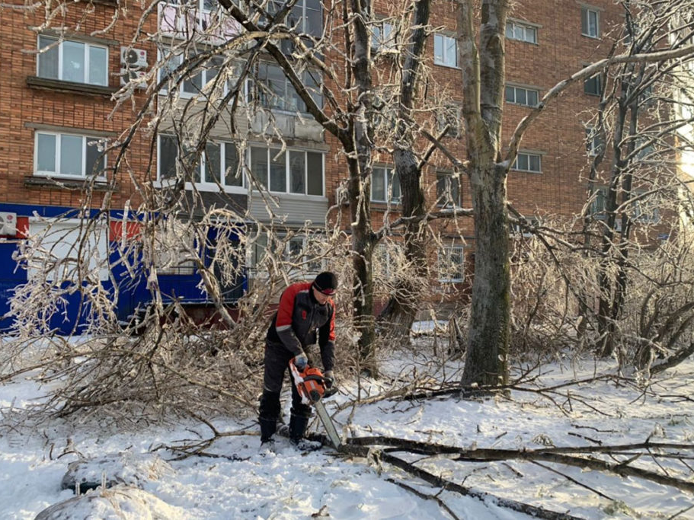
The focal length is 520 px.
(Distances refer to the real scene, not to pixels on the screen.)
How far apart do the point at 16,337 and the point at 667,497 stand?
7.46m

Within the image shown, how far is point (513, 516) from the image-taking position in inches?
124

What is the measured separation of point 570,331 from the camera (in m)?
9.64

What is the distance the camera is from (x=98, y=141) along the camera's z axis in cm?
509

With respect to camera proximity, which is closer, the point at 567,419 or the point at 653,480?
the point at 653,480

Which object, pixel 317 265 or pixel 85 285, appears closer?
pixel 85 285

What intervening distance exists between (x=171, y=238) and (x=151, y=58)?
12945 millimetres

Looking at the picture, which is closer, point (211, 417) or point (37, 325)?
point (211, 417)

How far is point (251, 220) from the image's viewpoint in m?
5.87

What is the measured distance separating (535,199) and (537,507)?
19099 millimetres

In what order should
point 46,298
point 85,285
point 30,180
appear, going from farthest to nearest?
point 30,180
point 85,285
point 46,298

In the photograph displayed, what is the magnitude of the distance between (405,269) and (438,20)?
38.5 feet

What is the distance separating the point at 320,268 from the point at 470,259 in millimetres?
10549

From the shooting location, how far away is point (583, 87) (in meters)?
21.8

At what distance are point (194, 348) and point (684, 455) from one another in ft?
16.5

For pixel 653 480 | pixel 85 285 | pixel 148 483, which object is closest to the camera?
pixel 653 480

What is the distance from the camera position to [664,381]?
22.7 ft

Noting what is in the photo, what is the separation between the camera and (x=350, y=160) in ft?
23.8

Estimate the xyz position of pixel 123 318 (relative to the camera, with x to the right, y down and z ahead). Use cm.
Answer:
(-559, 147, 1318)

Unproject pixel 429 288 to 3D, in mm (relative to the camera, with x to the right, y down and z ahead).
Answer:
(1533, 524, 9676)

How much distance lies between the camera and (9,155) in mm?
14052

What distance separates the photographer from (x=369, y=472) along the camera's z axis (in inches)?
153

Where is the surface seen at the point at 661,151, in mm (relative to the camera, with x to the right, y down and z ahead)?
(5419, -1875, 8885)
